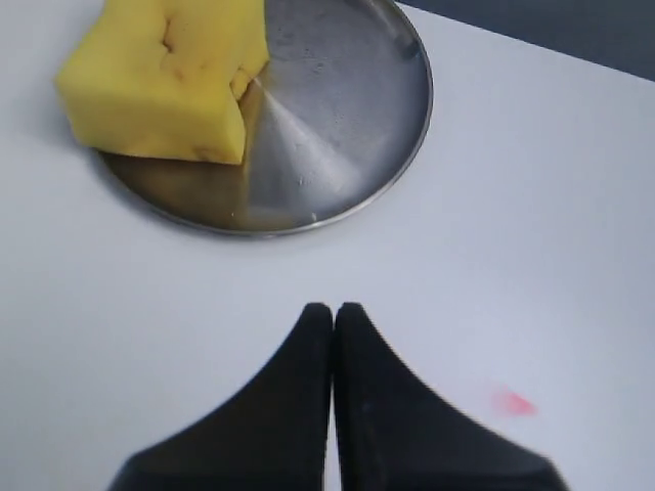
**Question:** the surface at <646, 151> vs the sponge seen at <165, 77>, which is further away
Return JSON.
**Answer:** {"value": "surface at <646, 151>"}

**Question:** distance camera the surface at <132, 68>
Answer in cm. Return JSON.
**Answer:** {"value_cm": 31.4}

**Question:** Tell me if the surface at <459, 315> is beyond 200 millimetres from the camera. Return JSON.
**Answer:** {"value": true}

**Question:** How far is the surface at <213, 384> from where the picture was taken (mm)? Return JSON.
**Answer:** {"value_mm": 313}

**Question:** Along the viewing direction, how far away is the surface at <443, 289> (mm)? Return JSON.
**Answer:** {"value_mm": 348}

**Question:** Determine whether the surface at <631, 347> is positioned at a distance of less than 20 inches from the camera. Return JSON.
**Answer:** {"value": true}

